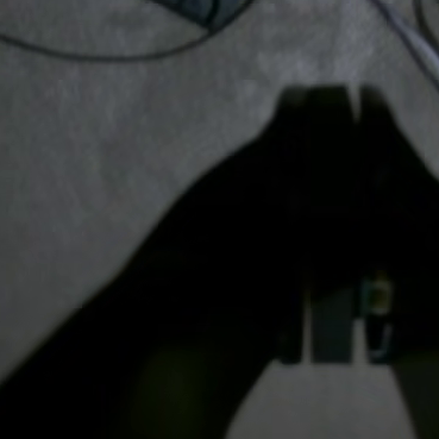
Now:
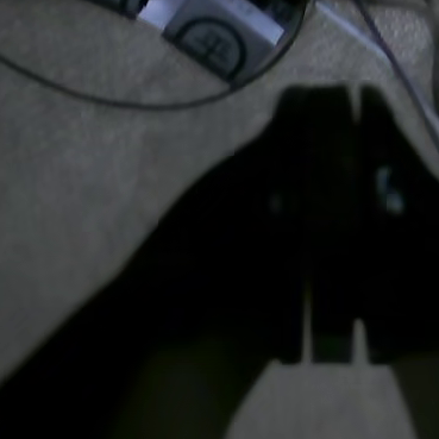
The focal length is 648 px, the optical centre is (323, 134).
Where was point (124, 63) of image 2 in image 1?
[100, 19]
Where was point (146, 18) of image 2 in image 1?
out of view
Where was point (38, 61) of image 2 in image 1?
[15, 26]
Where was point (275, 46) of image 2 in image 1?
out of view
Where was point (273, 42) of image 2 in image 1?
out of view
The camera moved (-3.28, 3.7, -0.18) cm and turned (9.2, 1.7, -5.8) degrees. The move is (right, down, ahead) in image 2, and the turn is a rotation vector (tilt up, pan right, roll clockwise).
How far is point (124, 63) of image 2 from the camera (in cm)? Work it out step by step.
Match in image 1: (100, 19)
Lens distortion: small
With the camera's turn undone = (100, 19) rotated by (-9.2, -1.7, 5.8) degrees = (90, 101)
Shift in y = 101 − 63 = 38 px
Pixels from centre = 101 − 134 = -33 px
Depth = (focal length × move down − pixels from centre × move ahead) ÷ shift = (648 × 3.7 − (-33) × (-0.18)) ÷ 38 = (2397.6 − 5.94) ÷ 38 = 2391.66 ÷ 38 = 62.9 cm
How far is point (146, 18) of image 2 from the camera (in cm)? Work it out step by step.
Match in image 1: out of view, so can't triangulate
Depth by eye ≈ 59.8 cm
